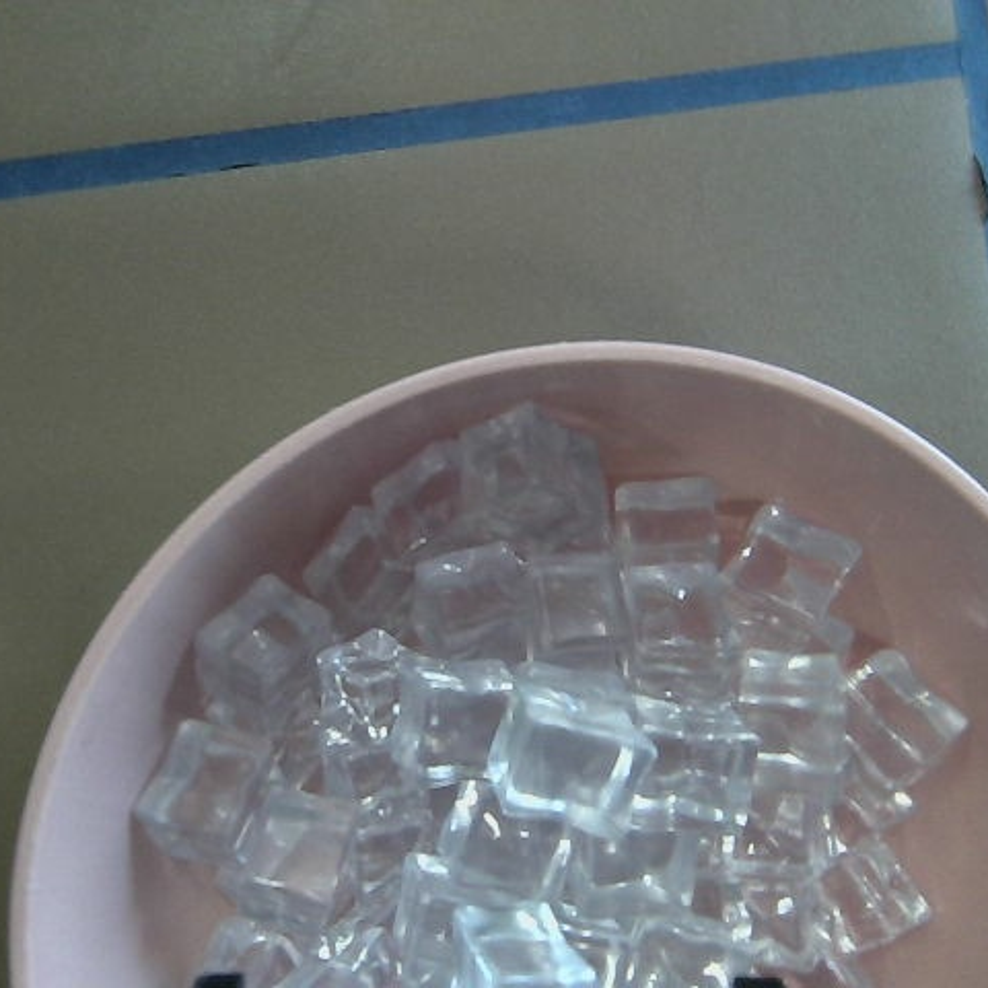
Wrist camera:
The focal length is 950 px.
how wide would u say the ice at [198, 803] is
Best guess: 2.2 centimetres.
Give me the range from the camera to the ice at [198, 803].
About 20.5 centimetres.
